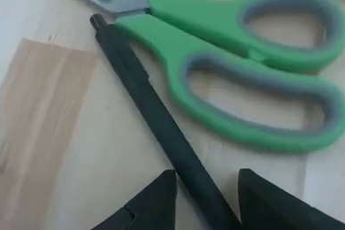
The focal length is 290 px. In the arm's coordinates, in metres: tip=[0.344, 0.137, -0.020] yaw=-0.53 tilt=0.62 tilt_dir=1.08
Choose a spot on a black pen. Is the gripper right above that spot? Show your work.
Black pen: at (162, 123)
Where the gripper would land: (207, 182)
Offset right in the image ≈ -0.017 m
Offset up in the image ≈ 0.020 m
Image right, in the arm's axes = (cos(yaw), sin(yaw)) = (cos(-0.53), sin(-0.53)) = (0.863, -0.506)
Image up, in the arm's axes = (-sin(yaw), cos(yaw)) = (0.506, 0.863)
Move = offset right × image right + offset up × image up = -0.017 × (0.863, -0.506) + 0.020 × (0.506, 0.863) = (-0.005, 0.026) m
New position = tip + move = (0.344, 0.137) + (-0.005, 0.026) = (0.339, 0.163) m
Length of the move = √((-0.005)² + 0.026²) = 0.026 m
Lined up (within 0.02 m)? 0.026 ≥ 0.02, so no
